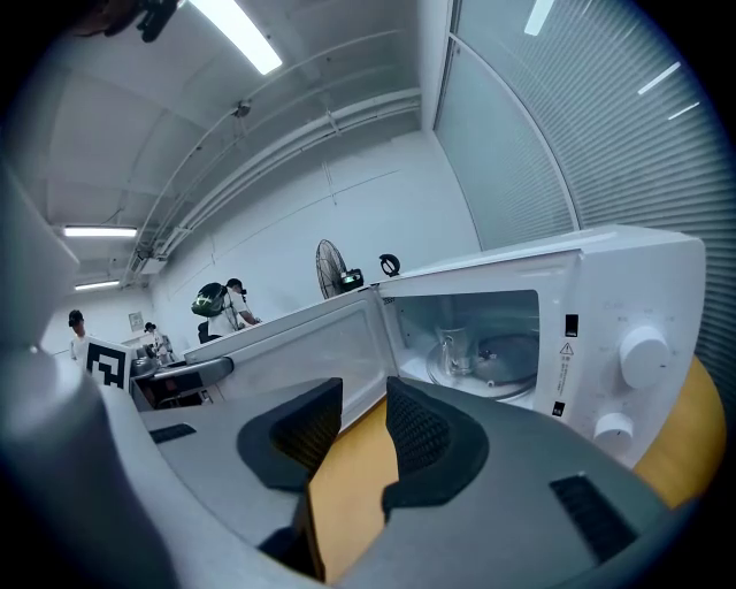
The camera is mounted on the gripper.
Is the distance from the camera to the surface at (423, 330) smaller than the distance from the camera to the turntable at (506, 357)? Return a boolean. False
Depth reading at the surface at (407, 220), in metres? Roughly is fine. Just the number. 1.78
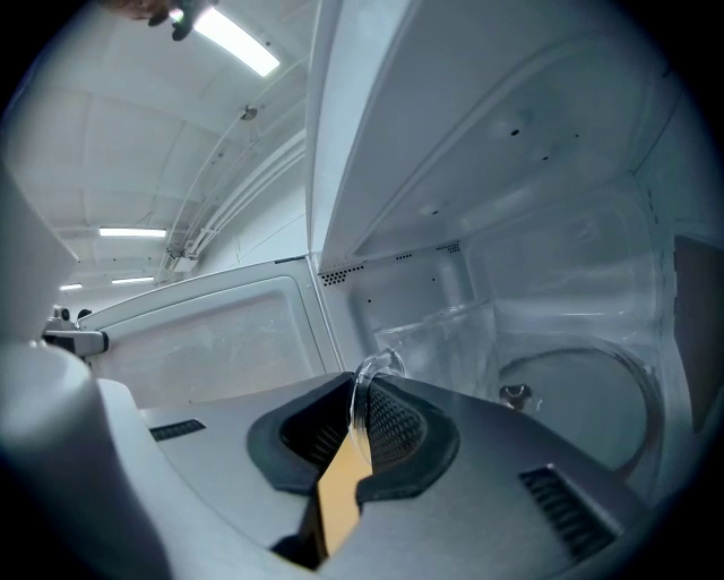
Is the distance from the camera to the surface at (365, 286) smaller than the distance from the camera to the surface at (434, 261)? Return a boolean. True
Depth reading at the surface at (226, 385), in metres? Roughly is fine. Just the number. 0.15
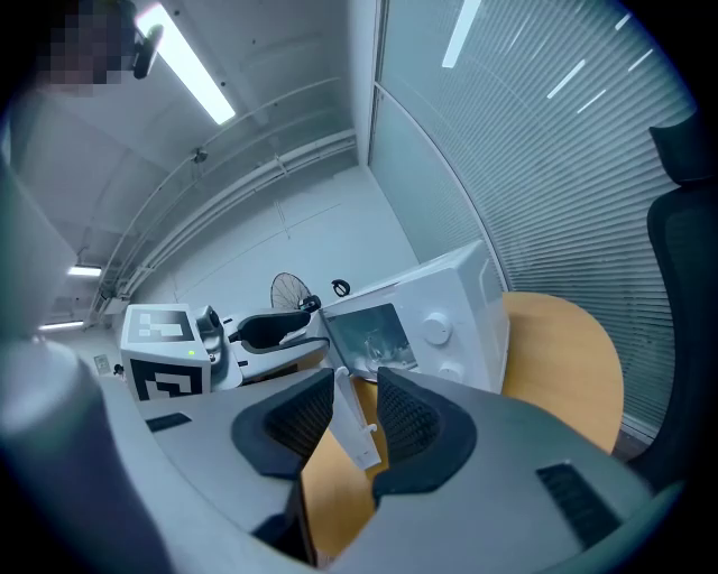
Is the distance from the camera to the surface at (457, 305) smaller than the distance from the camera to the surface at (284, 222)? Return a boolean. True
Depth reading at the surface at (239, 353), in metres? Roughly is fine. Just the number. 0.13
